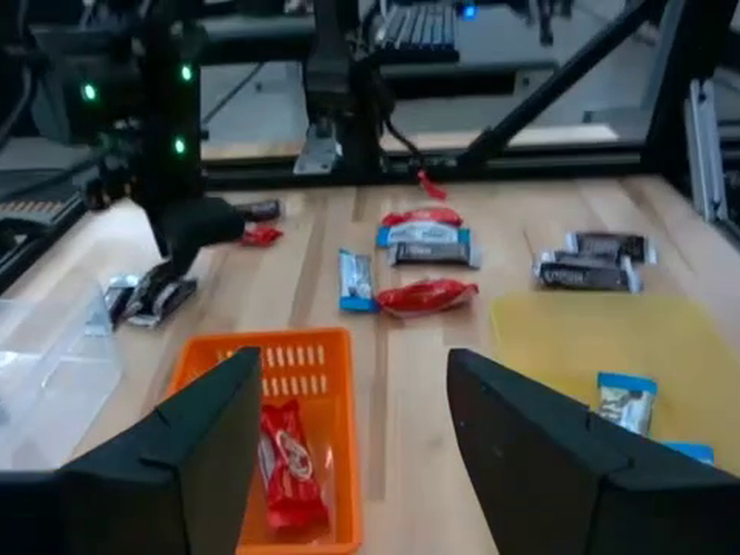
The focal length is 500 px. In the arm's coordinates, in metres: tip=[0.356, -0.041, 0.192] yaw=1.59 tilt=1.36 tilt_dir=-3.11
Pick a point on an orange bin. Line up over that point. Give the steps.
Orange bin: pixel (304, 355)
Where the gripper would land: below the image
Error right in the image ≈ -0.025 m
Error up in the image ≈ 0.184 m
Image right, in the arm's axes = (cos(yaw), sin(yaw)) = (cos(1.59), sin(1.59)) = (-0.019, 1.000)
Image up, in the arm's axes = (-sin(yaw), cos(yaw)) = (-1.000, -0.019)
Move = error right · image right + error up · image up = -0.025 · (-0.019, 1.000) + 0.184 · (-1.000, -0.019) = (-0.184, -0.028) m
Target = tip + move = (0.356, -0.041) + (-0.184, -0.028) = (0.172, -0.069) m
Length of the move = √((-0.184)² + (-0.028)²) = 0.186 m
Lined up before moving (within 0.02 m)? 0.186 ≥ 0.02, so no
